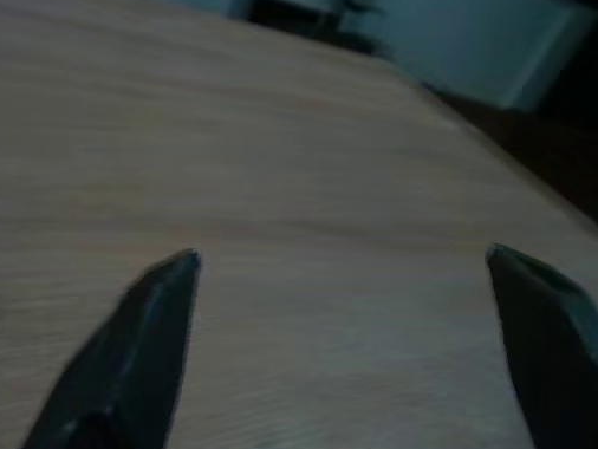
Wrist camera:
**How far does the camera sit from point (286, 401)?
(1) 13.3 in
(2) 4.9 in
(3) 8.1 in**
3

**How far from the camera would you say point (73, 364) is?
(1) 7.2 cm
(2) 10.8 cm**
1

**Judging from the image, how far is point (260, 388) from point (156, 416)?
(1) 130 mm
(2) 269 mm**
1

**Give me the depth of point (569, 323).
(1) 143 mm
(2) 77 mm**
2

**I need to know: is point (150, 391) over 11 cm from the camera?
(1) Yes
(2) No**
2

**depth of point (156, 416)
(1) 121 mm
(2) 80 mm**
2

